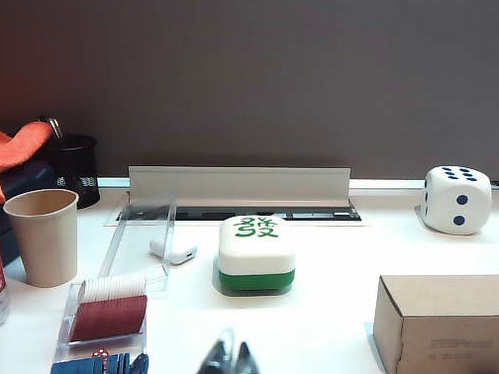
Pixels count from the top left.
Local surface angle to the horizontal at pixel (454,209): 89 deg
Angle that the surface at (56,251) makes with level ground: 82 deg
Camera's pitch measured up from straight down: 69 deg
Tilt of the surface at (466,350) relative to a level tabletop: 88 deg
